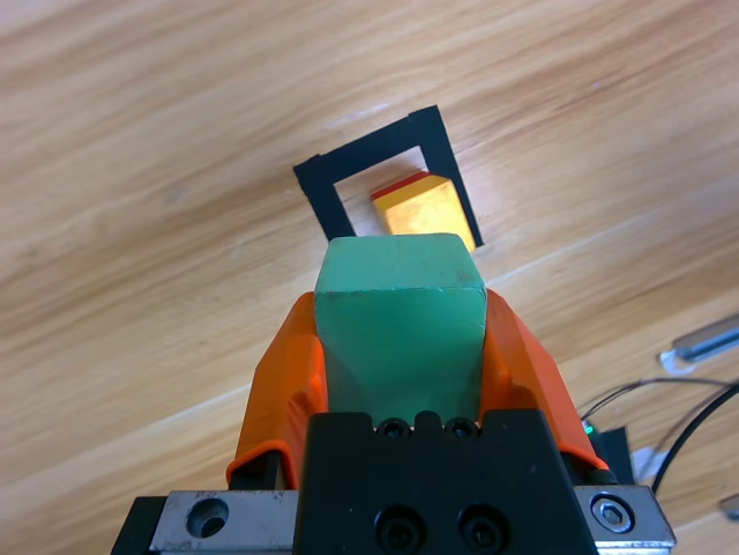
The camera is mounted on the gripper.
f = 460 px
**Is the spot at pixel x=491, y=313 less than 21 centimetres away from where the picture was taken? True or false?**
true

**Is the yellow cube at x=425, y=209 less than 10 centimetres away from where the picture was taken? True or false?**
false

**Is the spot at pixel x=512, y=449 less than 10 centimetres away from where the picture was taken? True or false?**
true

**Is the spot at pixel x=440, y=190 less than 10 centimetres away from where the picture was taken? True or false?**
false

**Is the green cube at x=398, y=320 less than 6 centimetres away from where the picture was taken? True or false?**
false

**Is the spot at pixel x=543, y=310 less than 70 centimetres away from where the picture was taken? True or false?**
true

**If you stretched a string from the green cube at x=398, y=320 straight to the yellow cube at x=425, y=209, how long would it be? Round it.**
13 centimetres

